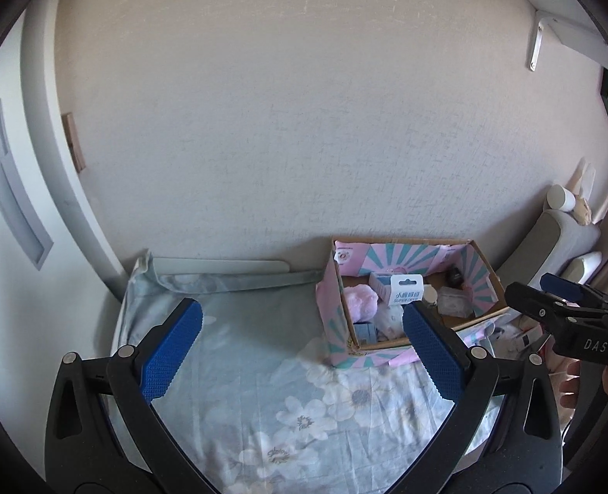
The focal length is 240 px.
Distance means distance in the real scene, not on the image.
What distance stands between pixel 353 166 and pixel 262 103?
0.437 feet

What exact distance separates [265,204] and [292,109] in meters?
0.131

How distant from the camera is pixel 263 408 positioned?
0.912 ft

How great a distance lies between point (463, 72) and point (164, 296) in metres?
0.558

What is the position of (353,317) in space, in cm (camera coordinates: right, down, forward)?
(7.0, 9.9, 32.4)

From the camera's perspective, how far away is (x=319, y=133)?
0.802 feet

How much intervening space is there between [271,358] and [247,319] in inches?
3.04

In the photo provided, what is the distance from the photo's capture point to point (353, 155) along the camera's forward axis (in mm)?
269

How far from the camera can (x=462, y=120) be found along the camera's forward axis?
224mm

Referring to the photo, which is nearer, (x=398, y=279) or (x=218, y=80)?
(x=218, y=80)

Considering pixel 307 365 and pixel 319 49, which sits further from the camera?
pixel 307 365

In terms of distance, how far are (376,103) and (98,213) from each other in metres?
0.411

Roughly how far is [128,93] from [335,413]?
19.33 inches

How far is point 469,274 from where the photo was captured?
1.320 ft

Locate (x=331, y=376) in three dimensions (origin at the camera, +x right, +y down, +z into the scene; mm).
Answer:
(42, 199, 327)

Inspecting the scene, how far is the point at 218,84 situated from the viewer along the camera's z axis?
0.188m

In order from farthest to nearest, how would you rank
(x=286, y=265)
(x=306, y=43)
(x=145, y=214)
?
(x=286, y=265)
(x=145, y=214)
(x=306, y=43)

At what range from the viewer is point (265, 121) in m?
0.227

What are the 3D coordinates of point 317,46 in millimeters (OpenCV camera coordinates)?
(14, -199, 174)

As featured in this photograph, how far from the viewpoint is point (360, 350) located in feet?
0.835

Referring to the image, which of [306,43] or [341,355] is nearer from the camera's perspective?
[306,43]

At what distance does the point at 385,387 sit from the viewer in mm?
318

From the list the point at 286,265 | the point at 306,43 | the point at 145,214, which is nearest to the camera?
the point at 306,43
